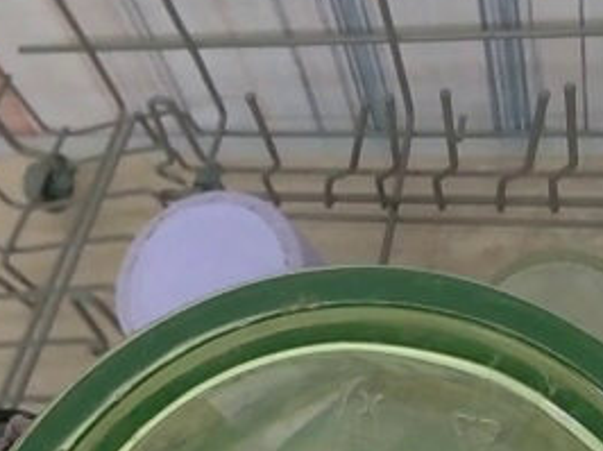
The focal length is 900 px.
nearest to cam (the spot at x=132, y=286|the spot at x=261, y=180): the spot at x=132, y=286
line length the spot at x=336, y=434 to the spot at x=132, y=286: 0.197 m
the spot at x=336, y=434 z distance from camera: 0.094 m
sensor-to-spot at x=483, y=202 distance: 0.465 m
the spot at x=171, y=39 distance from viewpoint: 0.516 m
camera depth of the spot at x=293, y=209: 0.500 m
camera range to the spot at x=221, y=55: 0.518 m
